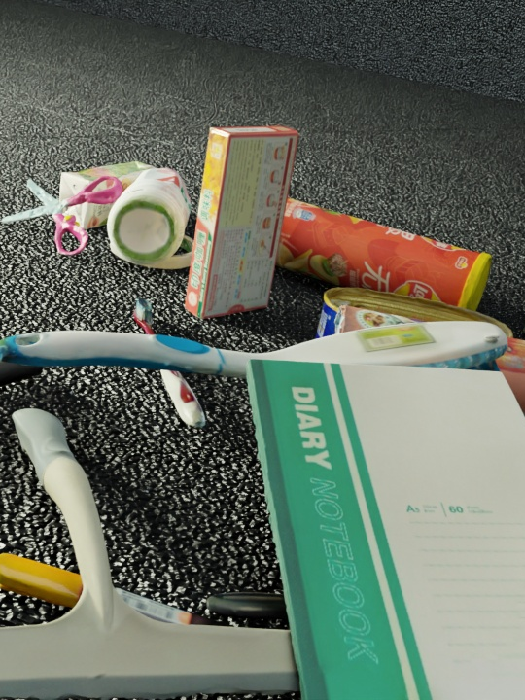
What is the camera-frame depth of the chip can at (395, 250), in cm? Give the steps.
Opposite edges: (281, 232), (485, 289)
True size parallel to the image plane ≈ 20.1 cm
Size in the image = √((485 - 281)² + (289 - 232)²) = 212 px
Focal length ≈ 890 px
Depth = focal length × true size / size in the image = 890 × 20.1 / 212 = 84.4 cm
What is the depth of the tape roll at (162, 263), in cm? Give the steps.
Opposite edges: (124, 261), (192, 240)
True size parallel to the image plane ≈ 6.9 cm
Size in the image = √((192 - 124)² + (261 - 240)²) = 71 px
Depth = focal length × true size / size in the image = 890 × 6.9 / 71 = 86.5 cm
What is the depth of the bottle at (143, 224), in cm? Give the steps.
Opposite edges: (151, 168), (151, 267)
True size parallel to the image plane ≈ 9.6 cm
Size in the image = 267 - 168 = 99 px
Depth = focal length × true size / size in the image = 890 × 9.6 / 99 = 86.3 cm
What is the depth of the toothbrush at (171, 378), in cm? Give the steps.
Opposite edges: (135, 302), (198, 428)
True size parallel to the image plane ≈ 10.3 cm
Size in the image = √((198 - 135)² + (428 - 302)²) = 141 px
Depth = focal length × true size / size in the image = 890 × 10.3 / 141 = 65.0 cm
